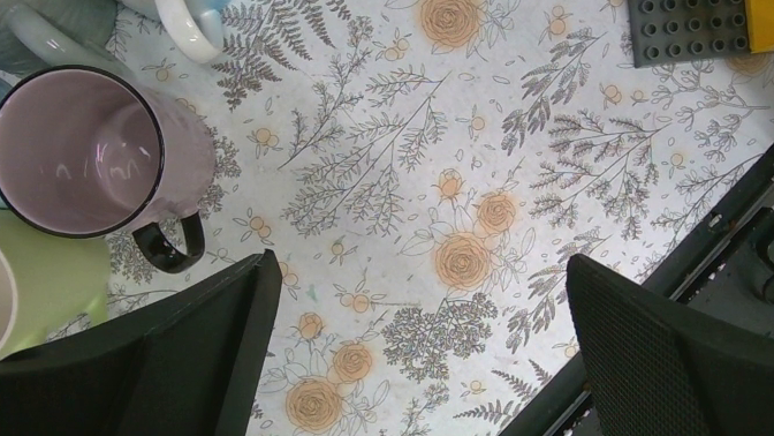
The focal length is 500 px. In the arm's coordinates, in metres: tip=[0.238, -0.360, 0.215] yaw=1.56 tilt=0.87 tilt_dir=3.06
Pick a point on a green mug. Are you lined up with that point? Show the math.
Green mug: pixel (23, 278)
Going straight down, the gripper lands at: (402, 222)
Error right in the image ~ -0.192 m
Error up in the image ~ -0.022 m
Image right, in the arm's axes = (cos(yaw), sin(yaw)) = (cos(1.56), sin(1.56)) = (0.011, 1.000)
Image up, in the arm's axes = (-sin(yaw), cos(yaw)) = (-1.000, 0.011)
Move = error right * image right + error up * image up = -0.192 * (0.011, 1.000) + (-0.022) * (-1.000, 0.011) = (0.020, -0.192) m
Target = tip + move = (0.238, -0.360) + (0.020, -0.192) = (0.258, -0.552) m
Length of the move = sqrt(0.020**2 + (-0.192)**2) = 0.193 m
Lined up (within 0.02 m)? 0.193 >= 0.02, so no
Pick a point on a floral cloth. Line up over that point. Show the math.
Floral cloth: pixel (454, 145)
Going straight down, the gripper lands at: (402, 222)
Error right in the image ~ 0.036 m
Error up in the image ~ 0.053 m
Image right, in the arm's axes = (cos(yaw), sin(yaw)) = (cos(1.56), sin(1.56)) = (0.011, 1.000)
Image up, in the arm's axes = (-sin(yaw), cos(yaw)) = (-1.000, 0.011)
Move = error right * image right + error up * image up = 0.036 * (0.011, 1.000) + 0.053 * (-1.000, 0.011) = (-0.053, 0.037) m
Target = tip + move = (0.238, -0.360) + (-0.053, 0.037) = (0.185, -0.323) m
Length of the move = sqrt((-0.053)**2 + 0.037**2) = 0.065 m
Lined up before moving (within 0.02 m)? 0.065 >= 0.02, so no
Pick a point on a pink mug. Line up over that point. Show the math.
Pink mug: pixel (100, 153)
Going straight down, the gripper lands at: (402, 222)
Error right in the image ~ -0.205 m
Error up in the image ~ 0.047 m
Image right, in the arm's axes = (cos(yaw), sin(yaw)) = (cos(1.56), sin(1.56)) = (0.011, 1.000)
Image up, in the arm's axes = (-sin(yaw), cos(yaw)) = (-1.000, 0.011)
Move = error right * image right + error up * image up = -0.205 * (0.011, 1.000) + 0.047 * (-1.000, 0.011) = (-0.049, -0.204) m
Target = tip + move = (0.238, -0.360) + (-0.049, -0.204) = (0.189, -0.564) m
Length of the move = sqrt((-0.049)**2 + (-0.204)**2) = 0.210 m
Lined up before moving (within 0.02 m)? 0.210 >= 0.02, so no
